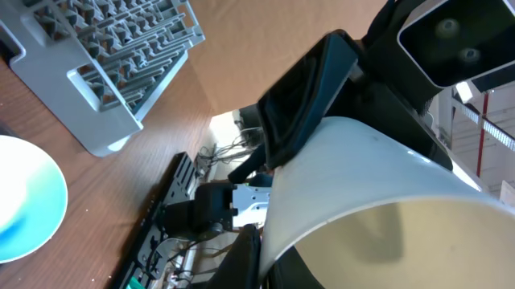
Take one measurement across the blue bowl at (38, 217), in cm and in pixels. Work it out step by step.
Physical size ≈ 11.1 cm
Edge pixels: (33, 144), (33, 251)
Apparent size = 251 - 144 = 107 px
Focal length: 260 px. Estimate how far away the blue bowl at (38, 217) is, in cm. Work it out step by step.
Depth = focal length · physical size / apparent size = 260 · 11.1 / 107 = 27.0 cm
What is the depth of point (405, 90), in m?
0.164
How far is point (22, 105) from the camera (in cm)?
32.7
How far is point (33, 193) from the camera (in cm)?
29.3
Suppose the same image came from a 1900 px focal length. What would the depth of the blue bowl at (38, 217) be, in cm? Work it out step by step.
Depth = focal length · physical size / apparent size = 1900 · 11.1 / 107 = 197.1 cm
